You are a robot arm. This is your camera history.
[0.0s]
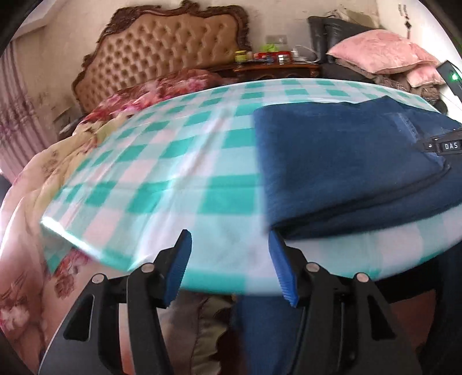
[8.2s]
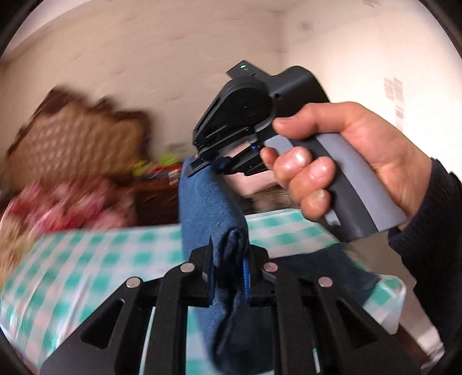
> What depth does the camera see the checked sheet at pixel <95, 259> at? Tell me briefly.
The camera is 413 mm from the checked sheet at pixel <95, 259>.
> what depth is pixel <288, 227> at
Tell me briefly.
The depth is 611 mm.
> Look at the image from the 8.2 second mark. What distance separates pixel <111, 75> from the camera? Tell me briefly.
Approximately 1070 mm.
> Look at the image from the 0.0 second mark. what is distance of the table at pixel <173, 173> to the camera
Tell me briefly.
It's 233 mm away.
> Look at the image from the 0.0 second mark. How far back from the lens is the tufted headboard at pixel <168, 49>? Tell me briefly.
Approximately 1109 mm.
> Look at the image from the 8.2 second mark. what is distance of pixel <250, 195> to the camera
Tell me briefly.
I'd estimate 851 mm.
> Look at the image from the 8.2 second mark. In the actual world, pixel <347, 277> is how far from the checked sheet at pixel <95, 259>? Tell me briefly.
About 709 mm apart.
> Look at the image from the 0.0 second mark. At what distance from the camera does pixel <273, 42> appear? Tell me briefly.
Pixel <273, 42> sits about 1070 mm away.
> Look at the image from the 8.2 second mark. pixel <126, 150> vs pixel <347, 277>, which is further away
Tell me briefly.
Farther: pixel <126, 150>
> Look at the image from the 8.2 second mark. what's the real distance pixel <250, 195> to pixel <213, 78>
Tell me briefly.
Estimated: 1167 mm.
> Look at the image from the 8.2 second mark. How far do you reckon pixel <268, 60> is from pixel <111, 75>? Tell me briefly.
Roughly 1488 mm.
